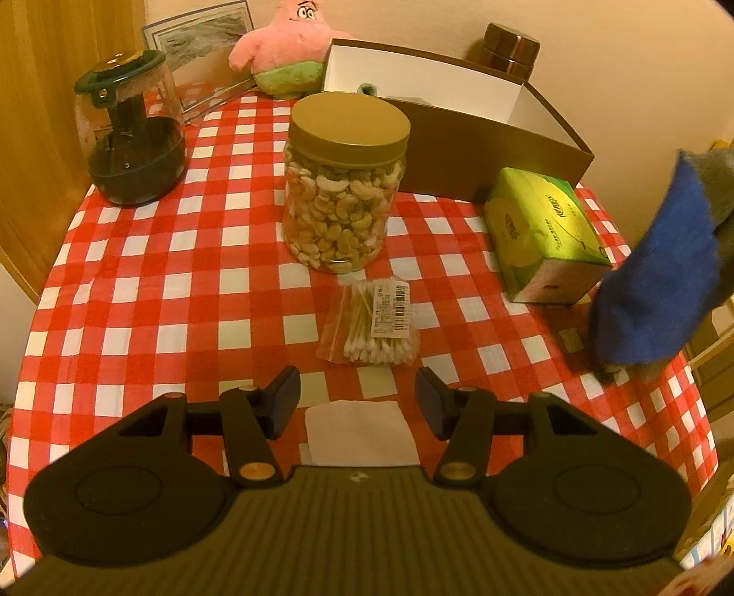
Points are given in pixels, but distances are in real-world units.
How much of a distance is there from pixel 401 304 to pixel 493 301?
0.383ft

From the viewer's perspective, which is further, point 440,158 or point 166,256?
point 440,158

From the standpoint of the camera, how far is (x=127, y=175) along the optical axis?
0.929 feet

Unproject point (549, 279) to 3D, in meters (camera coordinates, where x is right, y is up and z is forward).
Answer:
(0.185, 0.011, 0.296)

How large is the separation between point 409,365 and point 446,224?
183 mm

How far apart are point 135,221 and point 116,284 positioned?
8.7 cm

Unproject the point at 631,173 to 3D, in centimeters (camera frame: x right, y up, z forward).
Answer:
(101.0, 43.7, 91.0)

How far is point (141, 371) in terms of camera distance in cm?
23.4

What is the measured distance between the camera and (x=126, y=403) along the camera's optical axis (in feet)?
0.706

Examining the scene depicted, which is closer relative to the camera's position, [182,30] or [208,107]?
[182,30]

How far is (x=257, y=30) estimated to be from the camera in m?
0.417

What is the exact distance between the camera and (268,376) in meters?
0.254

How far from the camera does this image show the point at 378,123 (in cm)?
23.5

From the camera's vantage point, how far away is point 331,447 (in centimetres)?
22.5

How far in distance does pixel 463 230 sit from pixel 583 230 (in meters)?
0.141

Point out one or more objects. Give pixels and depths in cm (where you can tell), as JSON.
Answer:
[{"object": "brown canister", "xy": [509, 48], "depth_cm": 47.0}, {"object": "green tissue pack", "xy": [546, 239], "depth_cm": 27.6}, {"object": "open brown box", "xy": [459, 115], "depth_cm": 30.9}, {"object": "dark glass jar", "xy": [133, 138]}, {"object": "pink plush star", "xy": [294, 51], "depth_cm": 42.6}, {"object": "cloth", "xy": [661, 284]}]

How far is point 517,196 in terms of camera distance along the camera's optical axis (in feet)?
1.036

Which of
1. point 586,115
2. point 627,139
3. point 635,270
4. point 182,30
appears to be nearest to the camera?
point 635,270
